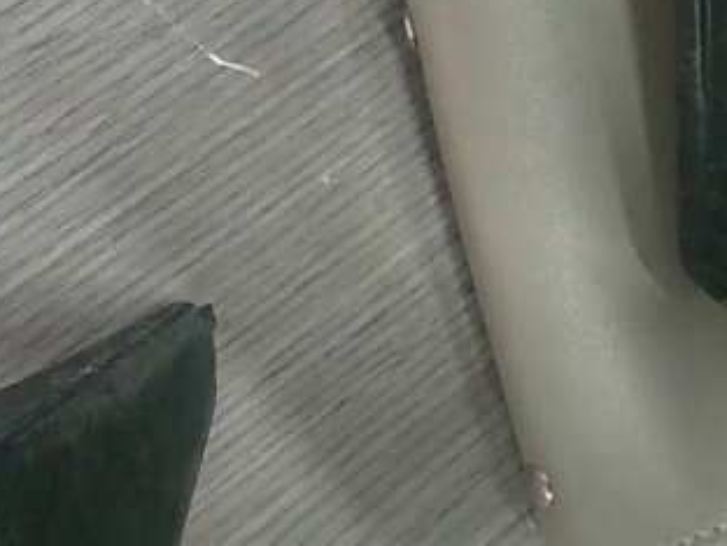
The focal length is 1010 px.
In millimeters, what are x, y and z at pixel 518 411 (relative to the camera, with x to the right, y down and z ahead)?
(25, 22, 159)

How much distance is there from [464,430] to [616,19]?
0.071 meters

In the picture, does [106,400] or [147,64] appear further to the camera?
[147,64]

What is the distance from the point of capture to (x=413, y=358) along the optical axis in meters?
0.165

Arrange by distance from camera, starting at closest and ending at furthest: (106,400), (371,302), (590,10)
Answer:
(106,400), (590,10), (371,302)

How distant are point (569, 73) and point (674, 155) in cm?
2.0

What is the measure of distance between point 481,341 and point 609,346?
24 mm

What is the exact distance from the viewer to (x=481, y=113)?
149 millimetres

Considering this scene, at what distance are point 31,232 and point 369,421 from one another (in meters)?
0.058

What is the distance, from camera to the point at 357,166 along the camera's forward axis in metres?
0.162

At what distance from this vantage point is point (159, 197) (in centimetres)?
15.7

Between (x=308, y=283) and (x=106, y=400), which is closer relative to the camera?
(x=106, y=400)

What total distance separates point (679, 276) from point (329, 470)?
6.3 centimetres

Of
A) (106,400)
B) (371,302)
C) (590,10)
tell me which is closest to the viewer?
(106,400)

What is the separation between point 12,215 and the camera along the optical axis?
0.505ft

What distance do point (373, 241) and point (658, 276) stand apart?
0.045 meters

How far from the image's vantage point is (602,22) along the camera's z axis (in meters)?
0.143

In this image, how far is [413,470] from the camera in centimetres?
16.7

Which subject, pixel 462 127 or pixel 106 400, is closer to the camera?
pixel 106 400

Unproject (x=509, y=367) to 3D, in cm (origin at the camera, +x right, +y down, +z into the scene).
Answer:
(2.3, 1.5, 15.7)

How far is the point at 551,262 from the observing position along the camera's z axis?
0.491 ft

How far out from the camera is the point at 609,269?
0.488 feet

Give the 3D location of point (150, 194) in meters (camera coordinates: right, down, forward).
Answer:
(-0.031, -0.012, 0.157)
